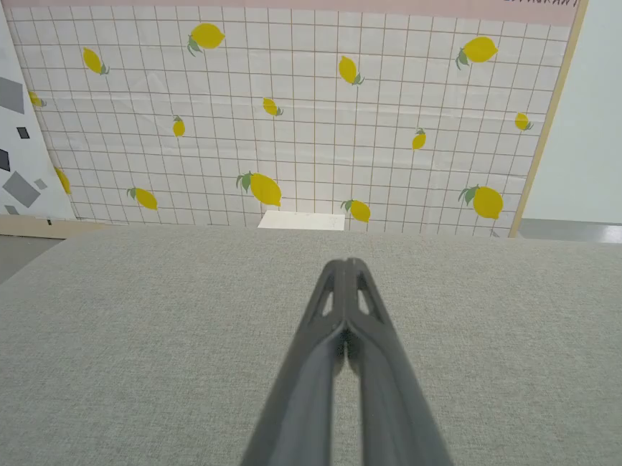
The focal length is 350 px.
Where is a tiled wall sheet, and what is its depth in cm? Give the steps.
Pixel: (361, 113)
Opposite edges: (37, 110), (541, 127)
Size in pixels = √((541 − 37)² + (127 − 110)²) = 504 px
Actual size ≈ 121.7 cm
Depth = focal length × actual size / size in pixels = 350 × 121.7 / 504 = 84.5 cm
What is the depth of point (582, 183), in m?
1.050
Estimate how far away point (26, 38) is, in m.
0.754
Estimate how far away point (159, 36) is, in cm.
74.6
